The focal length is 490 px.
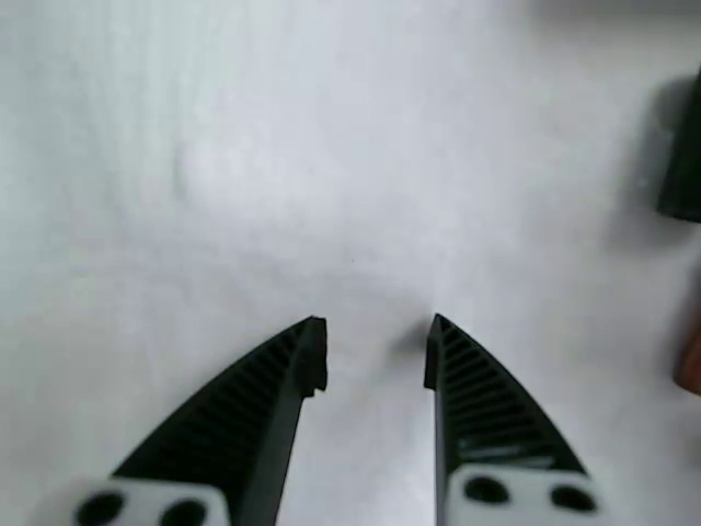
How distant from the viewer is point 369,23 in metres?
0.134

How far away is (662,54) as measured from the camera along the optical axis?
12.6 cm

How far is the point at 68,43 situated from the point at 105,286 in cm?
7.1

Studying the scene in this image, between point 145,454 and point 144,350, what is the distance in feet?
0.226

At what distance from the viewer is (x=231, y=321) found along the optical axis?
143 millimetres

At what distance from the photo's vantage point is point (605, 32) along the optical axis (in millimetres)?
128

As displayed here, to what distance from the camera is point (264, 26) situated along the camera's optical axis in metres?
0.138

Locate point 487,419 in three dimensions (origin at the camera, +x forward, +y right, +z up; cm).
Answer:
(9.1, 2.5, -2.8)

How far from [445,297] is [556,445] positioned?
56 mm

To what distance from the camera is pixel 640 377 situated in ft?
0.434

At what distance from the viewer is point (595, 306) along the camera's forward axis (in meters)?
0.132

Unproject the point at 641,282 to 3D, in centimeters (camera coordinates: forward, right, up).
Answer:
(13.1, 7.6, -0.4)

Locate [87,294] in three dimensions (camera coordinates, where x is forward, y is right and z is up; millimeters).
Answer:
(148, -78, -8)

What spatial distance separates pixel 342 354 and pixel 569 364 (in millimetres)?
61

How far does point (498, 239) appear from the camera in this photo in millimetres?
134

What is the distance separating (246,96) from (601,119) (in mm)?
95

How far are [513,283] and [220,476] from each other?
90mm

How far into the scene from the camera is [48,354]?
0.150 metres
